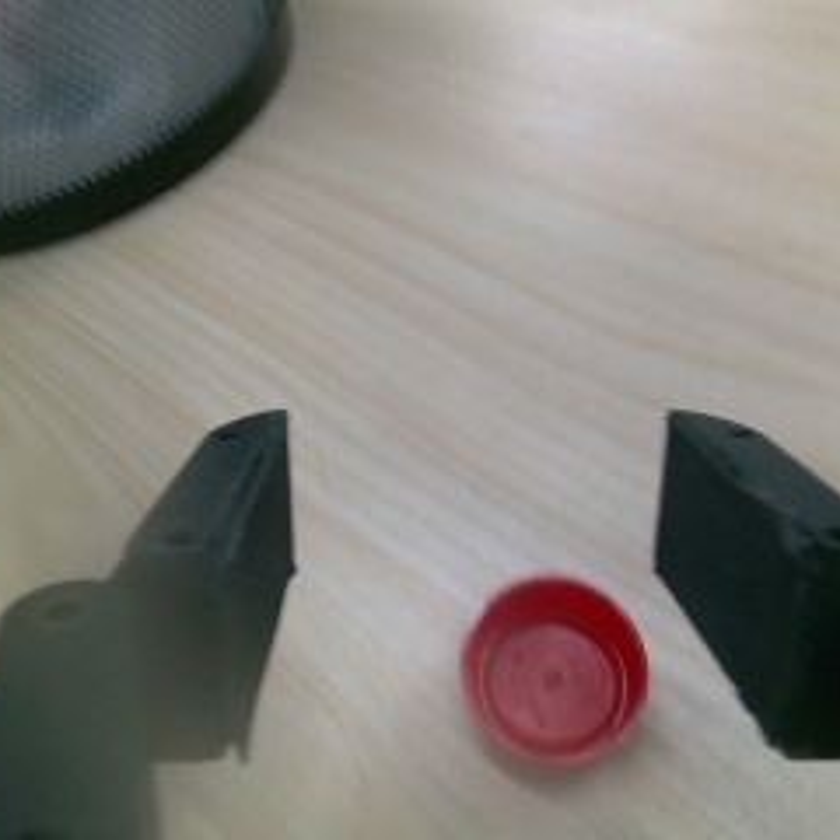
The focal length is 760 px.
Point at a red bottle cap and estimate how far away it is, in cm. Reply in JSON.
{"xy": [554, 649], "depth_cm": 14.8}
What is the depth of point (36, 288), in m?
0.231
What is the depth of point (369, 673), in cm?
15.2
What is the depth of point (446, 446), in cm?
17.7
